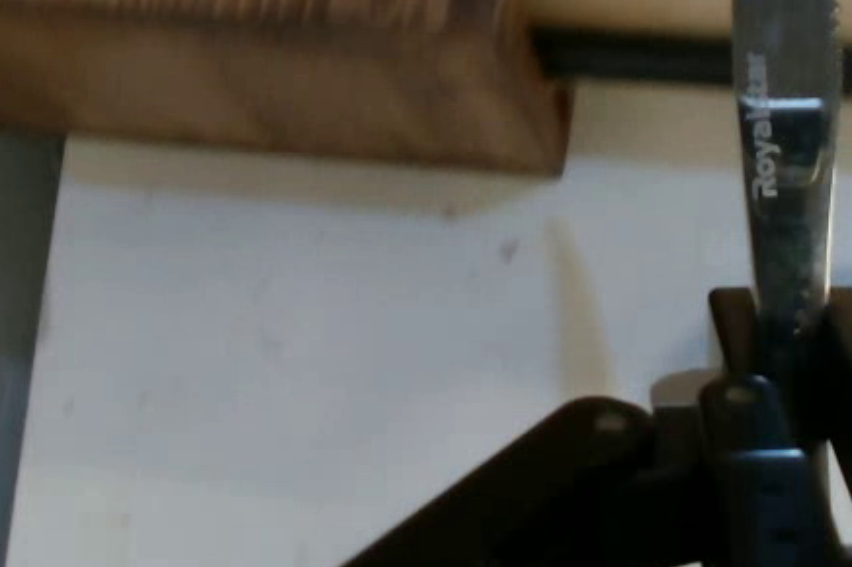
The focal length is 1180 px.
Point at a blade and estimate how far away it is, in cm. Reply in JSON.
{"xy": [784, 40], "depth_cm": 15.3}
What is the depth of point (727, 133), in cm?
44.1
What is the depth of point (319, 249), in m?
0.449
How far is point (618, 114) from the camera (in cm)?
44.9
